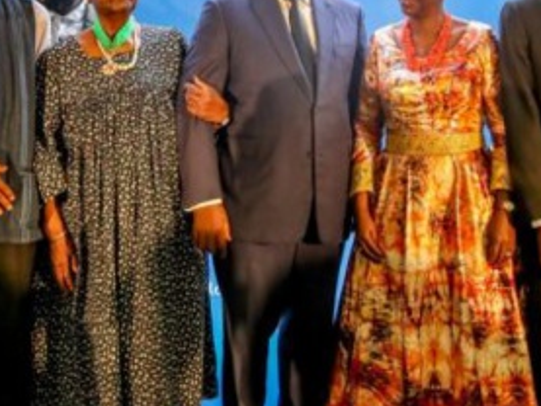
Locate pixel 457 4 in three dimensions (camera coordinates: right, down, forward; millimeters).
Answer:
(827, -876, 3973)

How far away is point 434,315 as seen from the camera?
279cm

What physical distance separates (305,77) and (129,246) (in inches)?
30.8

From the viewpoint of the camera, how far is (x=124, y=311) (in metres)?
2.92

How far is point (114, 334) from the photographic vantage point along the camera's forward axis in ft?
9.50

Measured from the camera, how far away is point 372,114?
9.47 ft

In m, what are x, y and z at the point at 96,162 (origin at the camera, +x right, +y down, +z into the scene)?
(-0.56, -0.13, 2.86)

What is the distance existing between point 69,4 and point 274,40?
1.06m

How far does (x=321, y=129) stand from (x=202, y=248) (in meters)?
0.53

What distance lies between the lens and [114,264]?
2.89 metres

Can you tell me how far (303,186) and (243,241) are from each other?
262 mm

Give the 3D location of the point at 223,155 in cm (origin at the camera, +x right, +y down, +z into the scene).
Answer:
(-15, -16, 293)

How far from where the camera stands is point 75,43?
2851mm

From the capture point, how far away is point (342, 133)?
9.45 feet

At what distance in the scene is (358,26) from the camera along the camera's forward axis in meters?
3.00

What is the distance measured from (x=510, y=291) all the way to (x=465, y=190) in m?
0.34

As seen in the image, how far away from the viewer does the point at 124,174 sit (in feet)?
9.36

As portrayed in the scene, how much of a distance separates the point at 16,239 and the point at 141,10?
5.08ft
